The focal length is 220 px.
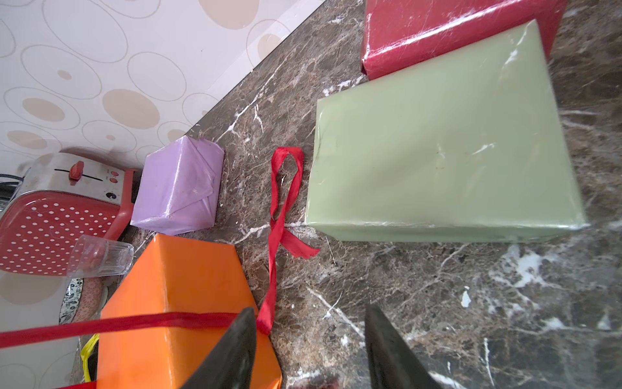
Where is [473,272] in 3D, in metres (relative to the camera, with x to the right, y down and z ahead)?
(0.132, 0.060, 0.175)

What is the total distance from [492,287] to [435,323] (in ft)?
0.164

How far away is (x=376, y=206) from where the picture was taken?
6.63 inches

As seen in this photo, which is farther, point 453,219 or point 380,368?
point 453,219

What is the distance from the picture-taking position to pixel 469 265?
177 mm

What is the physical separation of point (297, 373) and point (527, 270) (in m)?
0.223

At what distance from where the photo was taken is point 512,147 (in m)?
0.130

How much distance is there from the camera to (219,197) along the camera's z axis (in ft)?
1.279

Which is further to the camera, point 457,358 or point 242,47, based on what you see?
point 242,47

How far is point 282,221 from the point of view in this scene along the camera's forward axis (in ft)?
0.960

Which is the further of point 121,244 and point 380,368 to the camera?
point 121,244

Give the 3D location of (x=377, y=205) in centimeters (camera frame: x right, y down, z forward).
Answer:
(5.3, 0.9, 16.8)

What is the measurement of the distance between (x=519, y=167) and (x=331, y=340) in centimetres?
20.6

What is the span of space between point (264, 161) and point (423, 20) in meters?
0.254

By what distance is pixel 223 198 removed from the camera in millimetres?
385

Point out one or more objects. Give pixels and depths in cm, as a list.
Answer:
- olive green box (444,141): 15.2 cm

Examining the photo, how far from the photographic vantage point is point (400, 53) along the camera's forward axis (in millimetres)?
184

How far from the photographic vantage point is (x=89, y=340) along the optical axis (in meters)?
0.495
